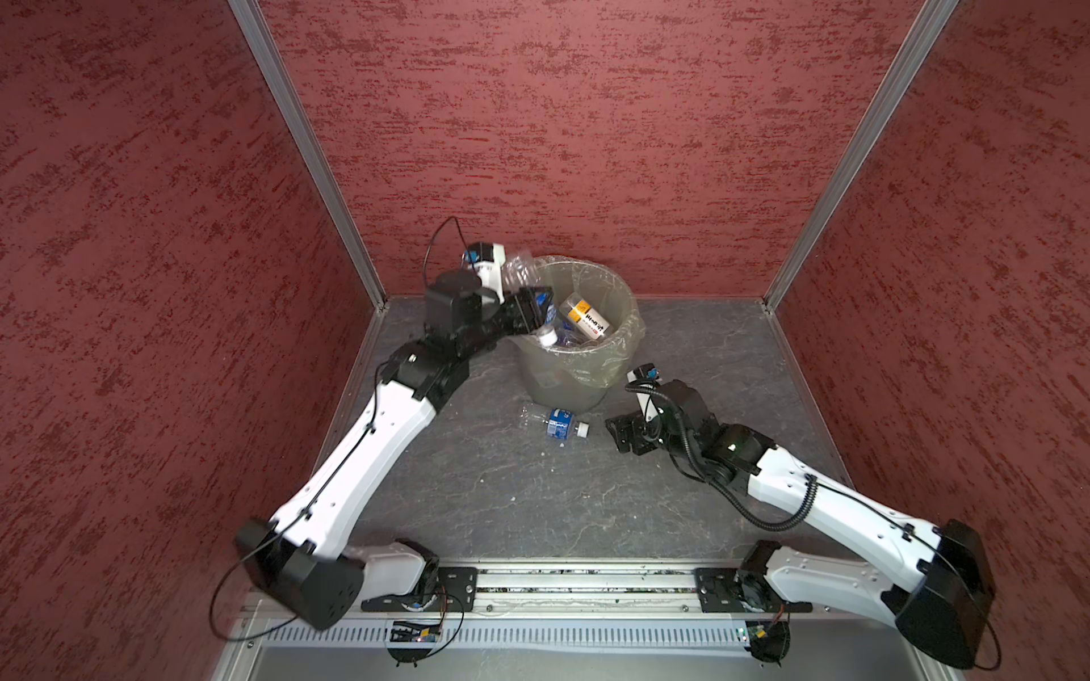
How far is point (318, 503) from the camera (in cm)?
41.0
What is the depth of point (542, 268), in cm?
90.6
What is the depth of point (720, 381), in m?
1.059
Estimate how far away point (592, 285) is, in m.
0.939
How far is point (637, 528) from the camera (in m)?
0.833
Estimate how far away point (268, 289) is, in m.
0.800
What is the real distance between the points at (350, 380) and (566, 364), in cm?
68.2
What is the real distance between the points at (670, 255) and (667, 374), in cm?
33.1
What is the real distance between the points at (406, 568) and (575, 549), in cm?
33.2
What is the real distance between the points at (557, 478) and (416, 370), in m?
0.516
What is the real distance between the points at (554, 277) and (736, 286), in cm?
62.9
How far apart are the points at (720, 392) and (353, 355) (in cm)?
99.5
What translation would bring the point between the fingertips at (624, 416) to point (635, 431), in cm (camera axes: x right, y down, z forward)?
0.0, 0.4, -11.0
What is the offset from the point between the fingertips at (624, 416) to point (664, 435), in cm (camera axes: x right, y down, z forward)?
4.1, 0.4, -13.9
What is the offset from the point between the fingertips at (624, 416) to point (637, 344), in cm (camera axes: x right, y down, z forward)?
3.3, -13.8, 4.5
